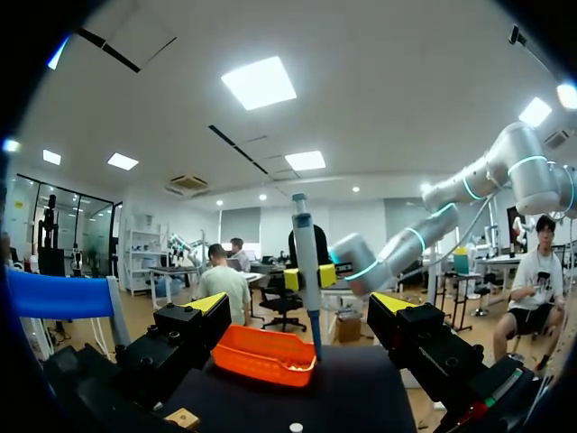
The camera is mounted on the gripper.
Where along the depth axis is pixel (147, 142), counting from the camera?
Around 2.02 m.
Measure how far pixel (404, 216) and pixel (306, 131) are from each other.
approx 4.01 m
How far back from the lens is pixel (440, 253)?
That's 4.34 m.
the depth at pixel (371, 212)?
5.11 m.
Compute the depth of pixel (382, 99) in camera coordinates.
It's 1.61 m away.
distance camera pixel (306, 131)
Somewhere near 2.34 m.
